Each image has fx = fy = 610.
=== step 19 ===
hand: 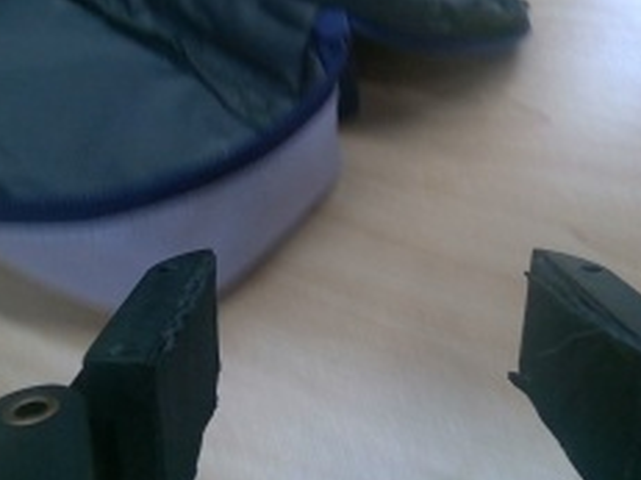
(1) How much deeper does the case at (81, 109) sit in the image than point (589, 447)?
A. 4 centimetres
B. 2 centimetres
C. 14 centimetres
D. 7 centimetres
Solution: C
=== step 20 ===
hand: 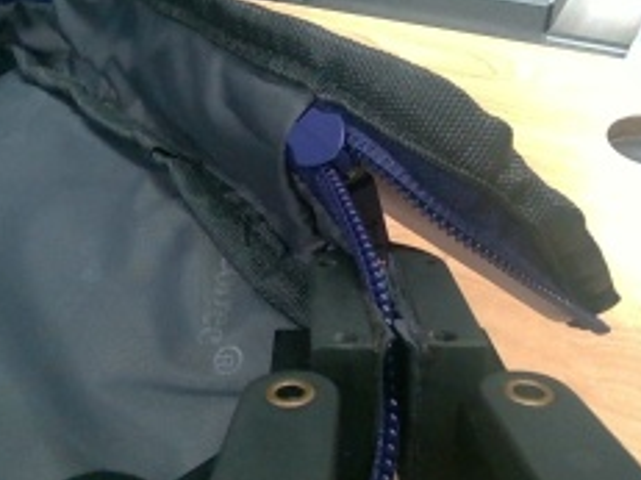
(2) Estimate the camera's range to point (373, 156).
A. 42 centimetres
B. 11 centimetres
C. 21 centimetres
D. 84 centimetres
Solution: B
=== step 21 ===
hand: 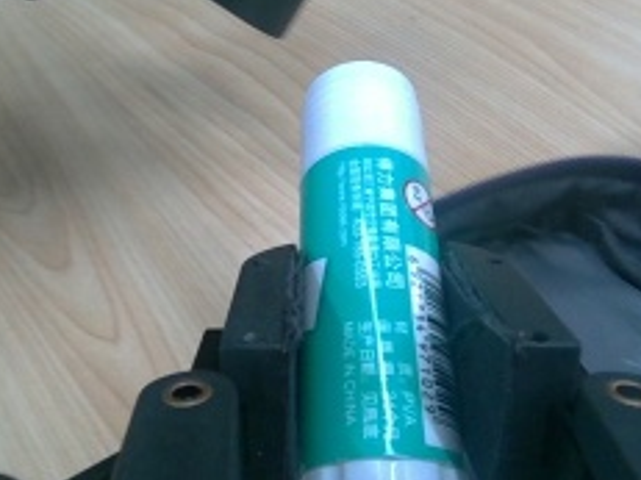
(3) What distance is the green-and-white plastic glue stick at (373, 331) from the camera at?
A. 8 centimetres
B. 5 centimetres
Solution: A
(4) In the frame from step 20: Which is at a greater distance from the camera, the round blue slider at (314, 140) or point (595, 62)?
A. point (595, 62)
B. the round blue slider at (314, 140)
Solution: A
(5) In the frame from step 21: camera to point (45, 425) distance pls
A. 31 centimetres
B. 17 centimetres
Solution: B
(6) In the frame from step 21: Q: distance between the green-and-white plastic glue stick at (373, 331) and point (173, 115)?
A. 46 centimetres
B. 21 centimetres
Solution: B
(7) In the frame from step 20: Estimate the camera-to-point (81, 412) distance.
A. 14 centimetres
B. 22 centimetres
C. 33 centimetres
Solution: A
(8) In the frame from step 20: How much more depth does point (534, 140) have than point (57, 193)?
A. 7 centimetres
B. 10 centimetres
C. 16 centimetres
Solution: C
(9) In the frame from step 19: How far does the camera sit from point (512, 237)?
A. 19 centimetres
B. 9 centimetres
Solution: A
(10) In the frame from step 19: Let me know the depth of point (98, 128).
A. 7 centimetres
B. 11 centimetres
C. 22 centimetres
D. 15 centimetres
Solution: C
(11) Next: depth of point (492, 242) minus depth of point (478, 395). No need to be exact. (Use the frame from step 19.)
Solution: 3 centimetres.
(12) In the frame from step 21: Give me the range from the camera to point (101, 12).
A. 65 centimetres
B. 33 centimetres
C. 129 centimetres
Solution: B
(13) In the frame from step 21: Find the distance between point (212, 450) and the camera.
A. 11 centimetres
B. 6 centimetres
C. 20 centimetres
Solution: B
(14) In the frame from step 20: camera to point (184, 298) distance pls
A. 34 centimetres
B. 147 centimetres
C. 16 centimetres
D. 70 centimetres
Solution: C
